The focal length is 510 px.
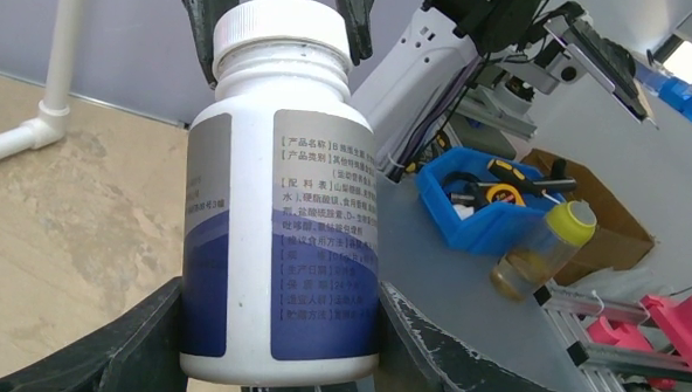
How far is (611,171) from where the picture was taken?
2.629 meters

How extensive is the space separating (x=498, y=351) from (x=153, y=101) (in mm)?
629

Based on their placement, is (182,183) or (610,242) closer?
(182,183)

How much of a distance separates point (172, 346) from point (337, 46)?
0.277ft

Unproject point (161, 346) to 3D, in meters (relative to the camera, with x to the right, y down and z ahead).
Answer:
(-0.039, 0.032, 0.103)

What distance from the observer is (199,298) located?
0.112 metres

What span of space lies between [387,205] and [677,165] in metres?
2.100

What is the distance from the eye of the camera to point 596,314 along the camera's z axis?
893mm

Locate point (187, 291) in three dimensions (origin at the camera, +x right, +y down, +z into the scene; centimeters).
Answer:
(-3.8, 2.3, 11.7)

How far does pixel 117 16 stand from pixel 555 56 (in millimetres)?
672

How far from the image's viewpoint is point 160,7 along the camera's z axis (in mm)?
696

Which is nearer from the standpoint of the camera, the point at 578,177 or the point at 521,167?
the point at 521,167

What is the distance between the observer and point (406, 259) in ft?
2.462

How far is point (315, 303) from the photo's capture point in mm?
109

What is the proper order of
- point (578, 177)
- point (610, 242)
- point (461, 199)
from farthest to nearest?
point (578, 177)
point (610, 242)
point (461, 199)

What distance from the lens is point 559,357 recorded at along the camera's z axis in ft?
2.474

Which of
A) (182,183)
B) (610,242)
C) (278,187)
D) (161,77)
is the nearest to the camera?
(278,187)

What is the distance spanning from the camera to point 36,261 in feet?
1.523

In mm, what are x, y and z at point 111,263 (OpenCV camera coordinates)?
(-245, 71, 506)

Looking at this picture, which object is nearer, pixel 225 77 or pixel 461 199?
pixel 225 77

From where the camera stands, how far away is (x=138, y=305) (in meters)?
0.113

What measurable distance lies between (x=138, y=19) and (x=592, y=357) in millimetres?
812

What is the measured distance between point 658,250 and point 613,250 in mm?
273
